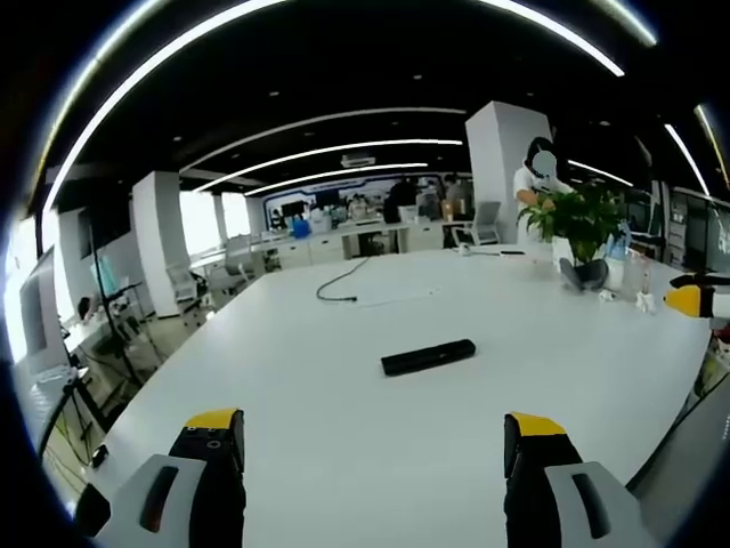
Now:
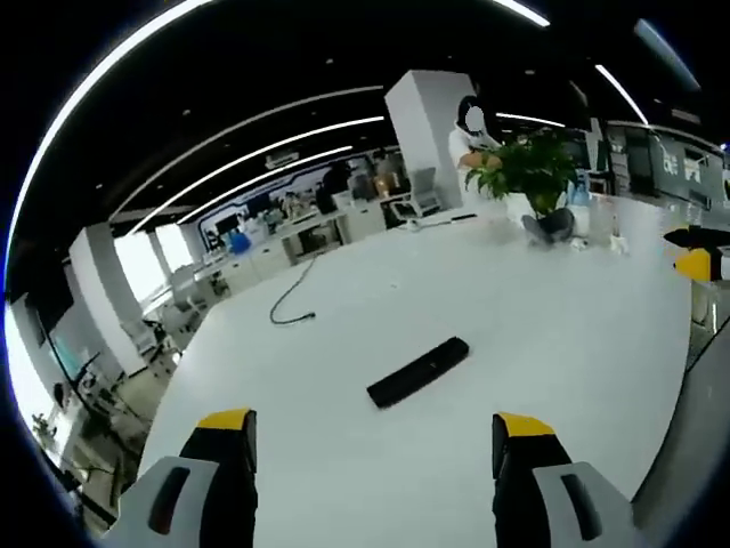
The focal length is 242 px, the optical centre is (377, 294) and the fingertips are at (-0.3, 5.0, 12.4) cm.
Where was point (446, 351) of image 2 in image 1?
[456, 347]
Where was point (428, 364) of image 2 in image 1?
[437, 354]
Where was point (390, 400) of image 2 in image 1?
[399, 371]
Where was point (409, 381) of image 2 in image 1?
[418, 361]
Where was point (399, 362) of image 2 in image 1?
[415, 348]
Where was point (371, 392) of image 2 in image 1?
[384, 362]
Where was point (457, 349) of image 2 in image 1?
[466, 348]
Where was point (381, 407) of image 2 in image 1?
[389, 375]
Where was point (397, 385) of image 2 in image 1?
[408, 361]
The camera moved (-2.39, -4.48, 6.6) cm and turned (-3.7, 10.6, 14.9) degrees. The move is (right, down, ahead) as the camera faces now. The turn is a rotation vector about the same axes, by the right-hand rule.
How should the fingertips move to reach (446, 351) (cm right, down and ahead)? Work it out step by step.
Match in image 1: (456, 347)
Lens distortion: small
Corrected for the turn = (456, 347) rotated by (3.7, -10.6, -14.9) degrees = (417, 314)
Shift in y = 314 - 351 = -37 px
Pixels from centre = 314 - 294 = 20 px
Depth = (focal length * move down - pixels from centre * move ahead) / shift = (242 * (-4.48) - 20 * 6.6) / (-37) = (-1084.16 - 132) / (-37) = -1216.16 / (-37) = 32.9 cm
Right of the camera: about 9.9 cm
Down from the camera: about 8.0 cm
From the fingertips = (right, down, depth) - fingertips = (9.9, 8.0, 32.9) - (-0.3, 5.0, 12.4) = (10.2, 3.0, 20.5) cm
Between the fingers? no
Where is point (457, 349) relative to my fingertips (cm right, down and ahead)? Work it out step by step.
Match in image 1: (466, 348)
Lens distortion: small
Corrected for the turn = (466, 348) rotated by (3.7, -10.6, -14.9) degrees = (426, 312)
Shift in y = 312 - 349 = -37 px
Pixels from centre = 312 - 294 = 18 px
Depth = (focal length * move down - pixels from centre * move ahead) / shift = (242 * (-4.48) - 18 * 6.6) / (-37) = (-1084.16 - 118.8) / (-37) = -1202.96 / (-37) = 32.5 cm
Right of the camera: about 11.4 cm
Down from the camera: about 7.8 cm
From the fingertips = (right, down, depth) - fingertips = (11.4, 7.8, 32.5) - (-0.3, 5.0, 12.4) = (11.7, 2.8, 20.1) cm
Between the fingers? no
